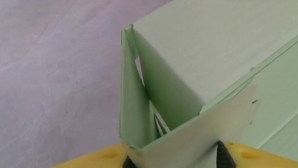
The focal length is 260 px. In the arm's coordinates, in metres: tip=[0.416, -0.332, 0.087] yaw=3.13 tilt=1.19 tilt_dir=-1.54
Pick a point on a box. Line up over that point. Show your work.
Box: at (247, 31)
Where the gripper would land: (180, 156)
Error right in the picture ≈ 0.026 m
Error up in the picture ≈ 0.028 m
Picture right, in the arm's axes = (cos(yaw), sin(yaw)) = (cos(3.13), sin(3.13)) = (-1.000, 0.012)
Picture up, in the arm's axes = (-sin(yaw), cos(yaw)) = (-0.012, -1.000)
Move = error right · picture right + error up · picture up = 0.026 · (-1.000, 0.012) + 0.028 · (-0.012, -1.000) = (-0.026, -0.028) m
New position = tip + move = (0.416, -0.332) + (-0.026, -0.028) = (0.390, -0.360) m
Length of the move = √((-0.026)² + (-0.028)²) = 0.038 m
Lined up to begin with (within 0.02 m)? 0.038 ≥ 0.02, so no
